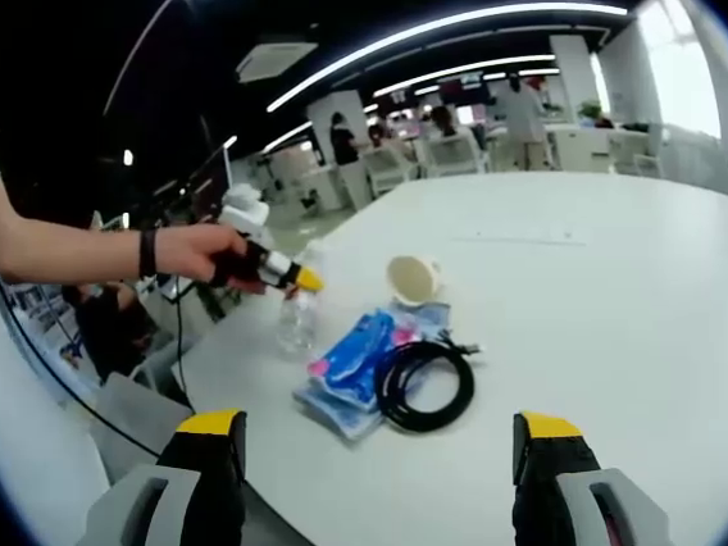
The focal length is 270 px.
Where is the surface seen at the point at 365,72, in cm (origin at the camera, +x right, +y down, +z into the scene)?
(0.4, -350.2, 378.9)

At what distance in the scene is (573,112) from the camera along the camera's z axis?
10.709ft

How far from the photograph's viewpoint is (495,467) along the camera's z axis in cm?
17.3

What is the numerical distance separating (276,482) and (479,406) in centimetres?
23.6

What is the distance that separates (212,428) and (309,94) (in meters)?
5.31

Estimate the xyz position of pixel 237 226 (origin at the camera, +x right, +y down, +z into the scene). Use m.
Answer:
(-0.173, -0.066, 0.341)

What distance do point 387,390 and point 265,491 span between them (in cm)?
18.6

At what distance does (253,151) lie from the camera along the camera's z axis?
4695mm

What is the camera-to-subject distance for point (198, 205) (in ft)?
2.50

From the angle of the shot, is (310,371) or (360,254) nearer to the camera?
(310,371)

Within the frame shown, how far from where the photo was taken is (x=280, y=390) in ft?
1.16

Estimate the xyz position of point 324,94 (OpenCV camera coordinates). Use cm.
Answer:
(-72.0, -322.8, 409.4)

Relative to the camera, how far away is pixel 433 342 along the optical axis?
302 millimetres

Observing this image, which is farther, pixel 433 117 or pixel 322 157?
pixel 322 157

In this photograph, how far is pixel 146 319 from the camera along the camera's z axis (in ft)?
4.15

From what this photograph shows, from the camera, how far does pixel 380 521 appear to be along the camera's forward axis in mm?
163

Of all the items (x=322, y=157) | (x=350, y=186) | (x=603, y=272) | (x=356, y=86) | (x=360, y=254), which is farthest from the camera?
(x=322, y=157)

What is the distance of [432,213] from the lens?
754 mm

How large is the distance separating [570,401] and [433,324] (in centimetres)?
20.2

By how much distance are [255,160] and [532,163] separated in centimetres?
471.9

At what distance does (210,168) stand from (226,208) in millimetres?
425

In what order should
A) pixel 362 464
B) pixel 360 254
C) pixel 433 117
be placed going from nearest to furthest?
pixel 362 464
pixel 360 254
pixel 433 117

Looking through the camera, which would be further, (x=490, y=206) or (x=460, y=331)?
(x=490, y=206)
